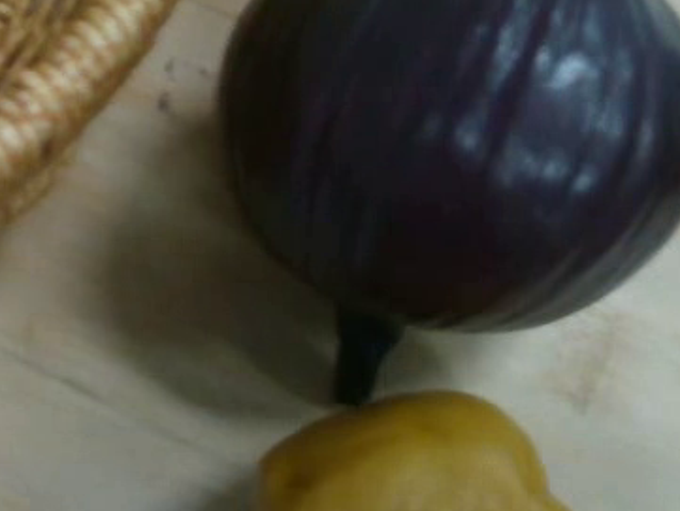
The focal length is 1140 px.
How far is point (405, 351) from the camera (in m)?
0.232
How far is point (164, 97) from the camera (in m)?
0.243
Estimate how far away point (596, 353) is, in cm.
23.3
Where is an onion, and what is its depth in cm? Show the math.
Position in the image: (468, 119)
Opposite edges: (247, 226), (675, 11)
Size in pixels = √((675 − 247)² + (226 − 11)²) = 479 px
Actual size ≈ 7.4 cm
Depth = focal length × actual size ÷ size in pixels = 1140 × 7.4 ÷ 479 = 17.6 cm
